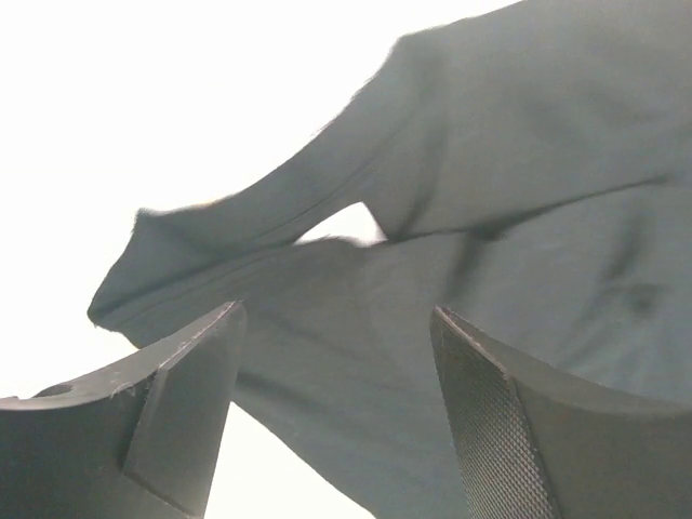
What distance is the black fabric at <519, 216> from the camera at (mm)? 216
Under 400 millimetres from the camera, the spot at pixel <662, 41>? yep
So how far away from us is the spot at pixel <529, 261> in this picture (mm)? 230
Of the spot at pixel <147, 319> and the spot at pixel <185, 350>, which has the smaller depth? spot at pixel <185, 350>
